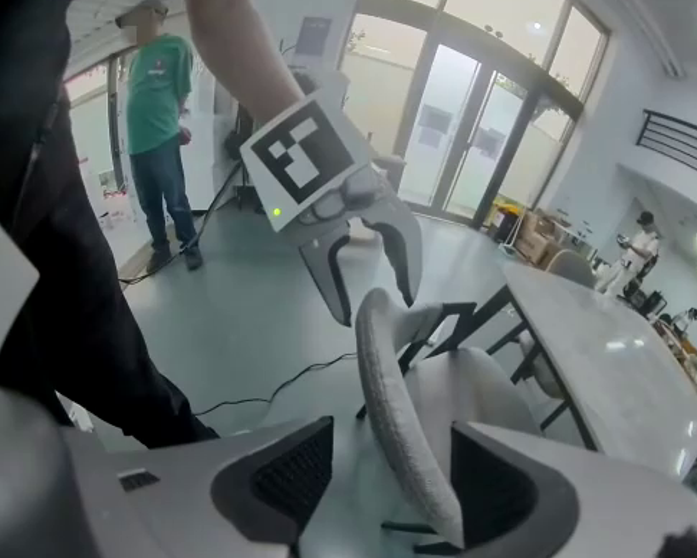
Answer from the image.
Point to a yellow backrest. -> not in view
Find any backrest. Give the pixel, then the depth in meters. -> (395, 390), 0.12 m
